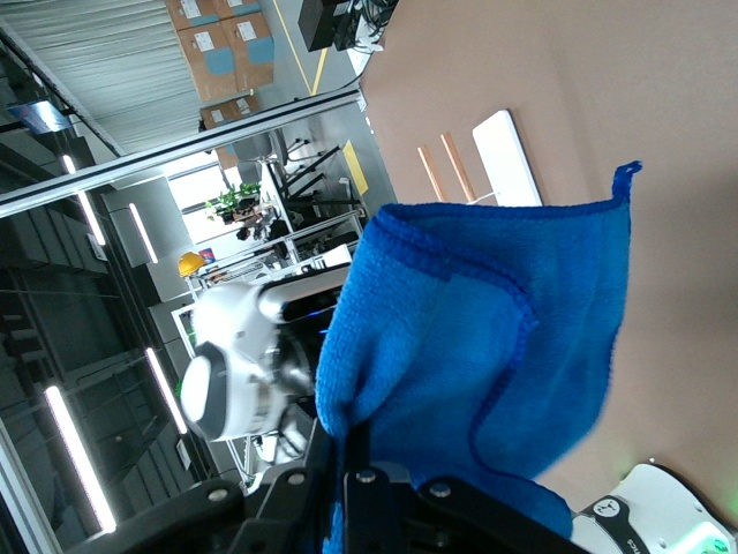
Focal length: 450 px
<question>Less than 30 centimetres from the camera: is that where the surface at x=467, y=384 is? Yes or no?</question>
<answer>Yes</answer>
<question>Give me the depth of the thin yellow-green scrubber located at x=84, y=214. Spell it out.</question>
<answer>Not found</answer>
